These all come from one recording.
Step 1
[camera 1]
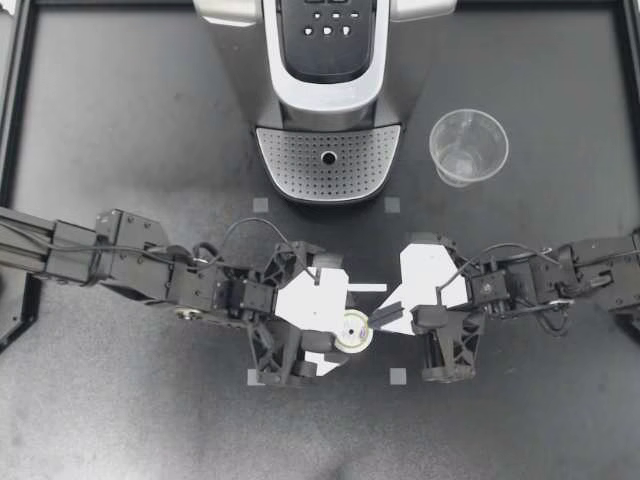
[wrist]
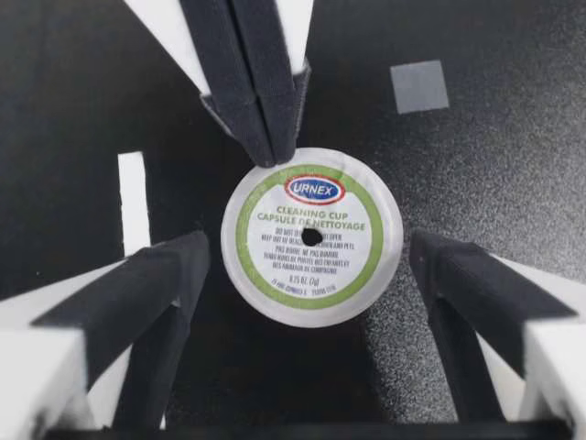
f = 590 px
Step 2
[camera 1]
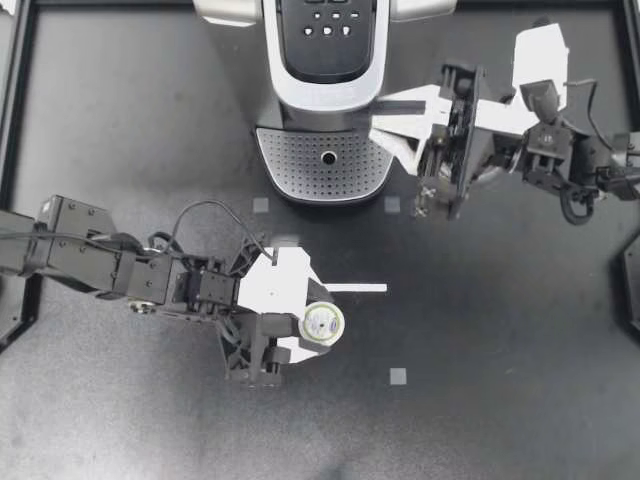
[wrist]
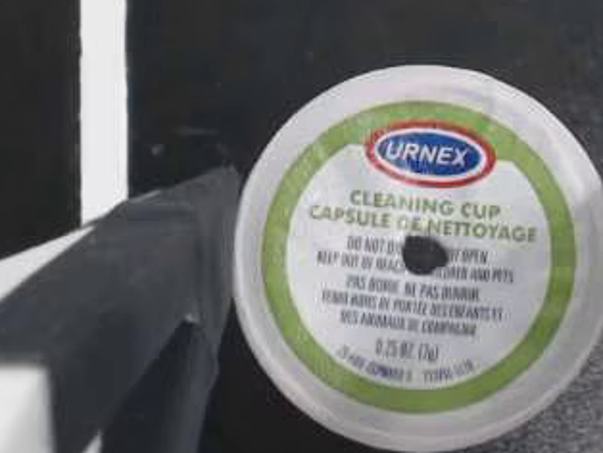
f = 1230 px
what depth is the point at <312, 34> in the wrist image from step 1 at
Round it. 0.22 meters
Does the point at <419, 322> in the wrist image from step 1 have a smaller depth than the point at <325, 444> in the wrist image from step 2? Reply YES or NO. YES
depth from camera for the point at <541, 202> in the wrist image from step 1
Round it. 0.21 meters
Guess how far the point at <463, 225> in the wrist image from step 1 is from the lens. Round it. 0.21 meters
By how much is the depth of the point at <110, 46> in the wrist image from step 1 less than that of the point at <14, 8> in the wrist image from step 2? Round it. 0.04 meters
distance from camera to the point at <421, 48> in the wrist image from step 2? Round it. 0.26 meters
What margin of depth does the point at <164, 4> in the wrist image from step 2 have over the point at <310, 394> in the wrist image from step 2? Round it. 0.13 meters
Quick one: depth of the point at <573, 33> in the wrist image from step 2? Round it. 0.25 meters
